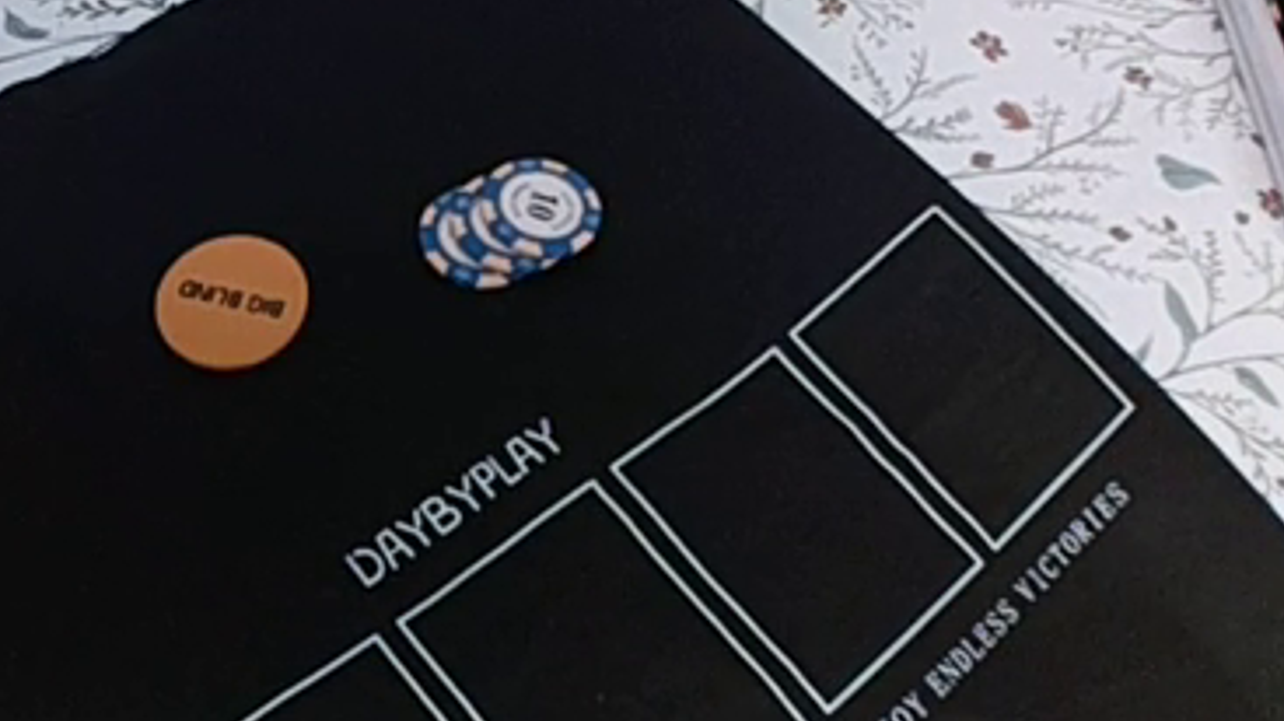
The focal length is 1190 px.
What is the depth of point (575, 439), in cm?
35.0
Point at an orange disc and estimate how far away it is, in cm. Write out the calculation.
Location: (229, 295)
Endpoints: (180, 355), (286, 248)
Span in the image = √((286 - 180)² + (355 - 248)²) = 151 px
Actual span ≈ 4.9 cm
Distance from the camera = focal length · actual span / span in the image = 1190 · 4.9 / 151 = 38.6 cm
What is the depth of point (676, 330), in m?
0.371
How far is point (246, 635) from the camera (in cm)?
31.4
